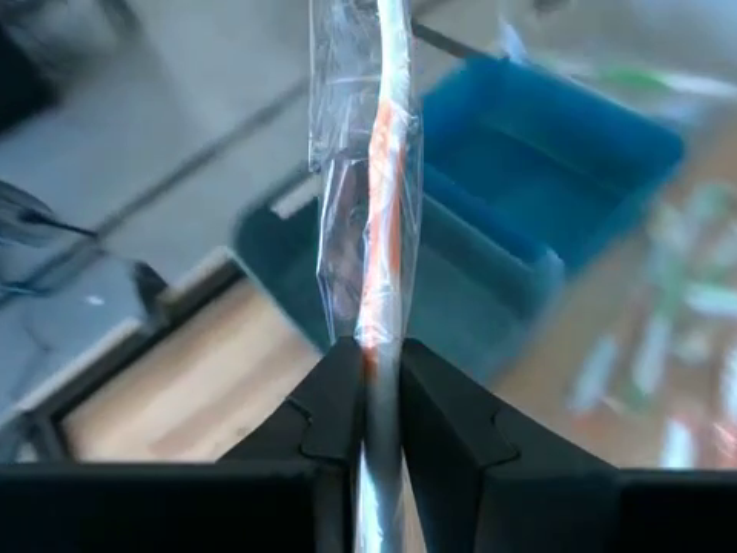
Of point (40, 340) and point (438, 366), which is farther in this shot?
point (40, 340)

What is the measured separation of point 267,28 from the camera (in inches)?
97.10

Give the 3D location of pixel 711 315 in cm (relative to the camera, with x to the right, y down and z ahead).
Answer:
(23.3, 2.7, 35.6)

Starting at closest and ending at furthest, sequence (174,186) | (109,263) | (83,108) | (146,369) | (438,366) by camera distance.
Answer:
1. (438,366)
2. (146,369)
3. (109,263)
4. (174,186)
5. (83,108)

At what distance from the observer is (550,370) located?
0.354m

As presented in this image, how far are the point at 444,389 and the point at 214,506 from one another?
1.99 inches

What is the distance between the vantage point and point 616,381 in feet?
1.126

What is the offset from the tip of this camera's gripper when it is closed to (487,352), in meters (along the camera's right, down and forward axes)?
(0.084, 0.035, 0.256)

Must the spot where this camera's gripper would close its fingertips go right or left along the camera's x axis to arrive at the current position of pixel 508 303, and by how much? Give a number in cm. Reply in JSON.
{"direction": "right", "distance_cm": 9.8}

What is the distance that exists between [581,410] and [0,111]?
2.777 m

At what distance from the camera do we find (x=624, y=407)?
1.097 feet

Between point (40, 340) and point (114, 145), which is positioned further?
point (114, 145)

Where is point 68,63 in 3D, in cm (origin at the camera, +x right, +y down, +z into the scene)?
(-164.7, -116.8, 258.8)

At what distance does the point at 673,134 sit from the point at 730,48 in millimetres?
153

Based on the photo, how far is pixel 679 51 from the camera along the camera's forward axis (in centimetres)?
46.9

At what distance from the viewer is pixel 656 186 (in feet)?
1.147

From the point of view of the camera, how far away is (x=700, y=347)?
34.6cm

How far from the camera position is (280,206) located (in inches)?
15.50

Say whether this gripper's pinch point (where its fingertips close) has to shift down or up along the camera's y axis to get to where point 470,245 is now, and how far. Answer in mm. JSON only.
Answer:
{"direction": "up", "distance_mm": 42}

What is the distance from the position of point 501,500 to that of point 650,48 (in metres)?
0.555

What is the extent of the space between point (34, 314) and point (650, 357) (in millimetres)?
1794

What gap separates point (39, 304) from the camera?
1.591m

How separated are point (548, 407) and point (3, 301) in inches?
74.67

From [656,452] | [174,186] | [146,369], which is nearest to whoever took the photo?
[656,452]

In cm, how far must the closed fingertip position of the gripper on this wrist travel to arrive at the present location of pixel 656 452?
28.6

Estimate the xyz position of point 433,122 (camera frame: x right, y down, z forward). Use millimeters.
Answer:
(56, -136, 446)

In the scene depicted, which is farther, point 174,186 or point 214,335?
point 174,186
